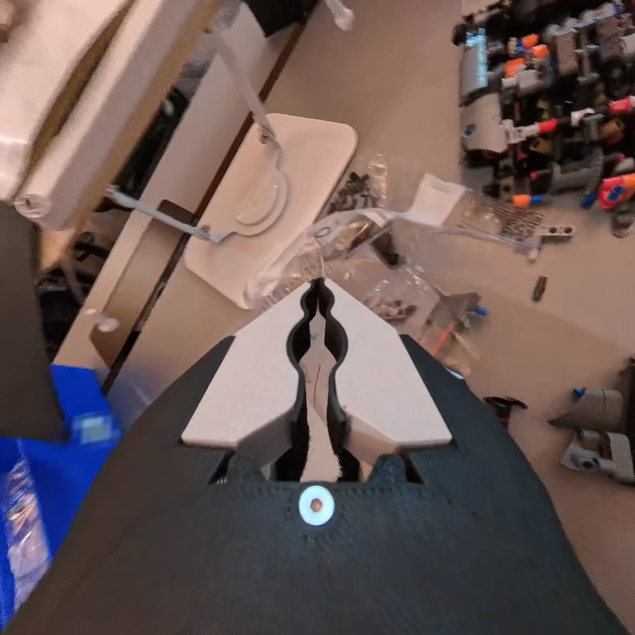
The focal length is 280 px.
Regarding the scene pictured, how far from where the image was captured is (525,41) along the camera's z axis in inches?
7.97

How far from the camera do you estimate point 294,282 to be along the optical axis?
190mm

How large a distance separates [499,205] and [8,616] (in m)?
0.629

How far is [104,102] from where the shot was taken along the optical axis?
15.5 centimetres

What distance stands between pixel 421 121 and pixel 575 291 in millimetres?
197

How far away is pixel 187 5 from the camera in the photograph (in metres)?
0.158

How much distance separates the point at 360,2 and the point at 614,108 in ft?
1.089

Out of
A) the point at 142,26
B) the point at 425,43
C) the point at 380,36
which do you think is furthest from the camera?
the point at 380,36

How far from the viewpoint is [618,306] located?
0.564 ft

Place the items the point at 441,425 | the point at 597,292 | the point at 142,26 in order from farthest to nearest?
the point at 597,292
the point at 142,26
the point at 441,425

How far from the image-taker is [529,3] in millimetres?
192

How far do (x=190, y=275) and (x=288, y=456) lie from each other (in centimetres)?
25.4

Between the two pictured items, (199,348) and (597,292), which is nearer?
(597,292)

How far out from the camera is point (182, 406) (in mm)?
72

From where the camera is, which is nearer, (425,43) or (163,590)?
(163,590)

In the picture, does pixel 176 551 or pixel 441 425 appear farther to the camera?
pixel 441 425

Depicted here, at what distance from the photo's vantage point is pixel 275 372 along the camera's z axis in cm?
8.1

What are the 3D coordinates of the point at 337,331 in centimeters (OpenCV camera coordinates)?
(0.7, 0.5, 10.0)

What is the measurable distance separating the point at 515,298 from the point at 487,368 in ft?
0.176

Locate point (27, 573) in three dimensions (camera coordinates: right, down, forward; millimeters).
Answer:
(-332, 293, 328)

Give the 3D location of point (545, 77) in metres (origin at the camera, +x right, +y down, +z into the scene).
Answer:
(0.141, -0.149, 0.170)

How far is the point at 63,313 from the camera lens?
1499mm

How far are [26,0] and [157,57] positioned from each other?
57 mm
